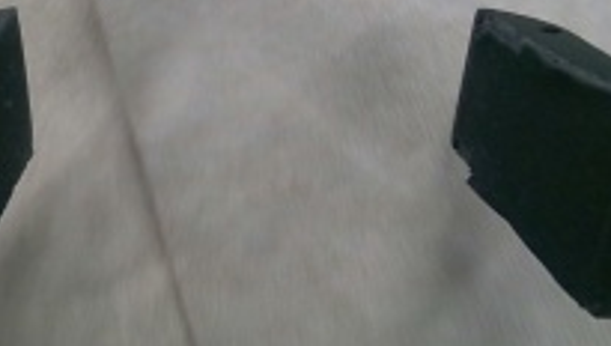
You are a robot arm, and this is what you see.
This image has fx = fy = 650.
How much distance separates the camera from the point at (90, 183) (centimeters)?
About 11.7 cm
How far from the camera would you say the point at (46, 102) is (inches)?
About 4.7 in
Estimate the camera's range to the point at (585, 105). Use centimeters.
About 8.9 cm
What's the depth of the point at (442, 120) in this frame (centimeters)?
About 13.6 cm
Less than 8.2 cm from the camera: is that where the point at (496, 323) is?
No
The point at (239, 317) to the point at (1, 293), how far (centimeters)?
About 4.2 cm
